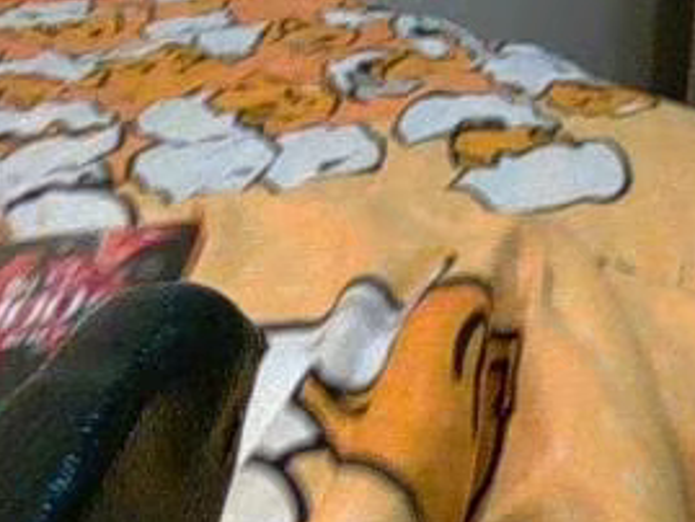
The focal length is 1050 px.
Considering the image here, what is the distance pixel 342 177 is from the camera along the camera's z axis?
28.63 inches

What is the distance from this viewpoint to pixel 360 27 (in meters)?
1.14

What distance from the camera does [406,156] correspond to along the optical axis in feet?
2.46

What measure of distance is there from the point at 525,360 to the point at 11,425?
331 mm

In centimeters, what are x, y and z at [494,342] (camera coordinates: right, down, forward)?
(5.6, 3.1, 39.9)

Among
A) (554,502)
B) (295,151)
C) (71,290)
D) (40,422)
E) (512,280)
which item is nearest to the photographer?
(40,422)

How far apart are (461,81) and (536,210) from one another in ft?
0.89

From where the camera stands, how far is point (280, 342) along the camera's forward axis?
0.43m

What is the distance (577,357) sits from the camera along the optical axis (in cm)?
39.1

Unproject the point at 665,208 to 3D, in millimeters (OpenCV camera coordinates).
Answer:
(197, -32, 636)

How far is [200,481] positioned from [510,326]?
0.33 m

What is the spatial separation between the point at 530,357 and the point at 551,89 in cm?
53.7

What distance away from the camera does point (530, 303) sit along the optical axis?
1.360ft

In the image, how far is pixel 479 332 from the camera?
1.298ft

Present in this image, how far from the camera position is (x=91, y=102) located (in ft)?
3.06

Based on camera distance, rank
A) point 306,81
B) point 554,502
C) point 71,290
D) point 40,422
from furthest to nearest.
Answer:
point 306,81 > point 71,290 > point 554,502 > point 40,422

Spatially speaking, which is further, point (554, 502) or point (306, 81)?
point (306, 81)

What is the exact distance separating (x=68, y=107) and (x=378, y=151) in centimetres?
30.1

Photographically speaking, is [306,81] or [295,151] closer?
[295,151]

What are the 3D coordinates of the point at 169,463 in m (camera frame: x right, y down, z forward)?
(-0.013, 0.015, 0.083)

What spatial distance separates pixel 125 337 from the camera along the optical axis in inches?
3.45

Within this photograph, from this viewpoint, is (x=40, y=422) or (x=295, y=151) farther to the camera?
(x=295, y=151)

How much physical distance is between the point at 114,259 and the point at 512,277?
21.0 centimetres
